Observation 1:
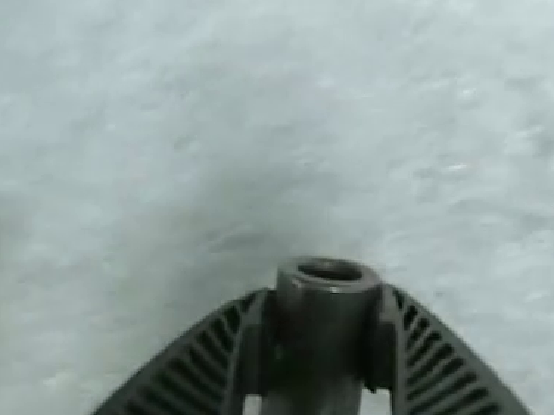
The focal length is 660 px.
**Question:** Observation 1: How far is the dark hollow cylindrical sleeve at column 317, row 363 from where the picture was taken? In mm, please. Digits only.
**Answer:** 123

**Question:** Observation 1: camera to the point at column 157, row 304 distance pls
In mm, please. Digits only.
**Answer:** 309

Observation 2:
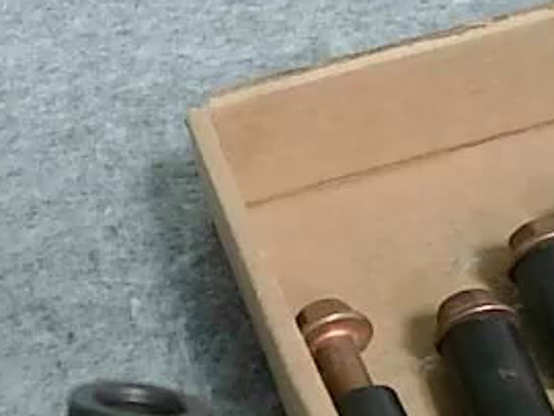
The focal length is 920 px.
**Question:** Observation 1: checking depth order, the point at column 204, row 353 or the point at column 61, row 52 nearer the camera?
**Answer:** point at column 204, row 353

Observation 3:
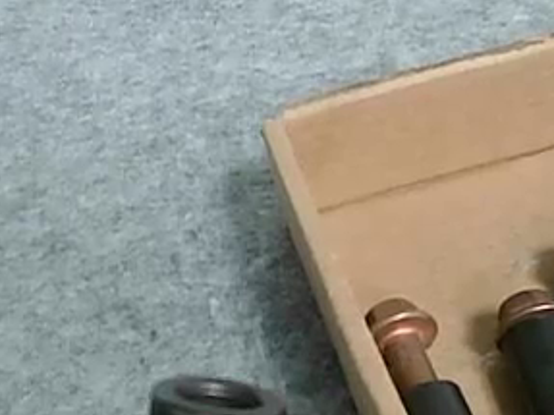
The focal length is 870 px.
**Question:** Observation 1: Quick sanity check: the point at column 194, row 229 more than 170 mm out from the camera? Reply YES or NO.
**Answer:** YES.

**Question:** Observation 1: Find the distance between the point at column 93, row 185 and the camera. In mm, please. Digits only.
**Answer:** 355

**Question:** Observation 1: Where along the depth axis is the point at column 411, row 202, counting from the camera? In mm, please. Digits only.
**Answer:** 287

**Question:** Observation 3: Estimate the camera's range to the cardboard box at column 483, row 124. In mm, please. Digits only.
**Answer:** 267

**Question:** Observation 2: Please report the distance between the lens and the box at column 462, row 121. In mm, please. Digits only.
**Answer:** 277

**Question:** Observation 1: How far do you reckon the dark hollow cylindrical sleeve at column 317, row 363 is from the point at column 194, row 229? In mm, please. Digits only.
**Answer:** 204

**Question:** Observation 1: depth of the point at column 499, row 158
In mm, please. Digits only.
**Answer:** 282

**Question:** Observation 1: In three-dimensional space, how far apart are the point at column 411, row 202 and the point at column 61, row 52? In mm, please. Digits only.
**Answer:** 241

